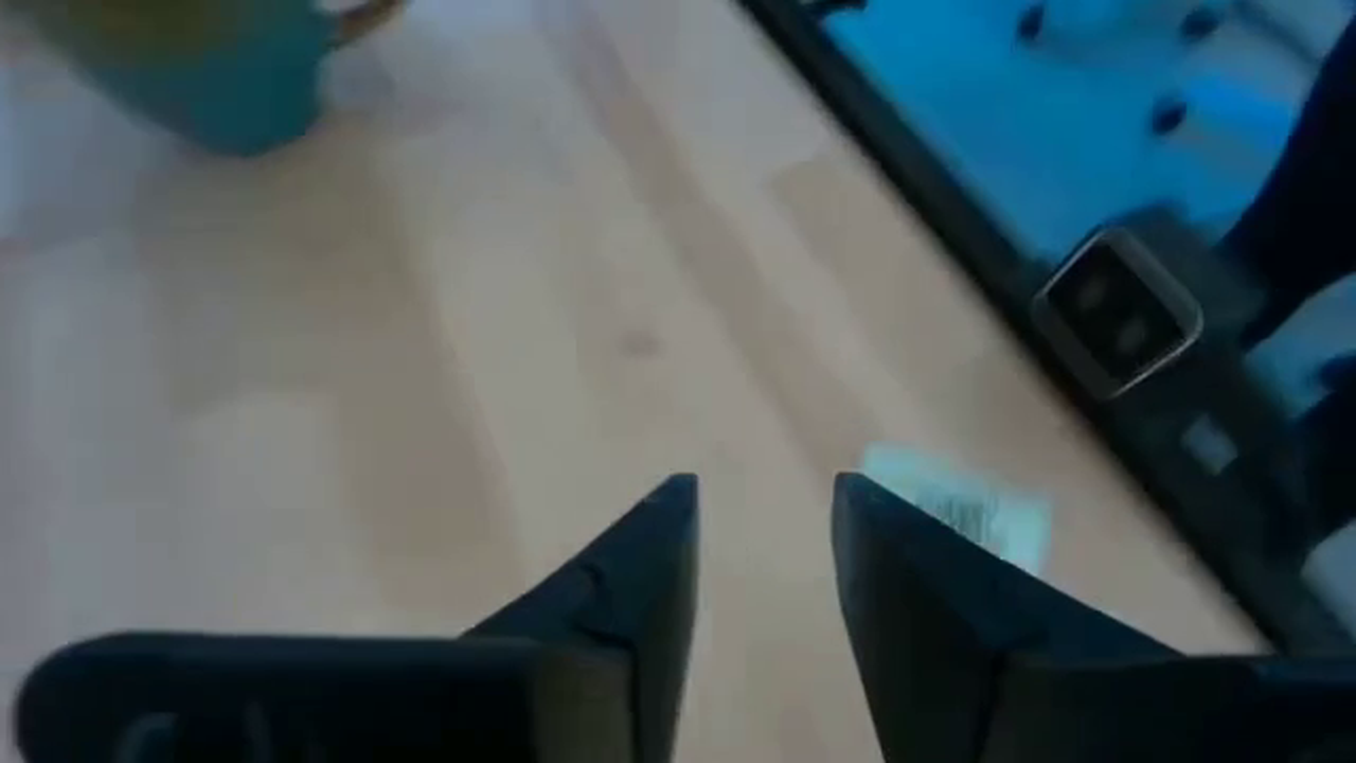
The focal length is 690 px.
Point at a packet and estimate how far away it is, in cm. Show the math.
Location: (965, 505)
Endpoints: (865, 450), (1049, 542)
Span in the image = √((1049 - 865)² + (542 - 450)²) = 206 px
Actual span ≈ 6.3 cm
Distance = focal length · actual span / span in the image = 690 · 6.3 / 206 = 21.1 cm
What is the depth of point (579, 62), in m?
0.315
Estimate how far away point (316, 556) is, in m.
0.216
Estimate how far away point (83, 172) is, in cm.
28.9
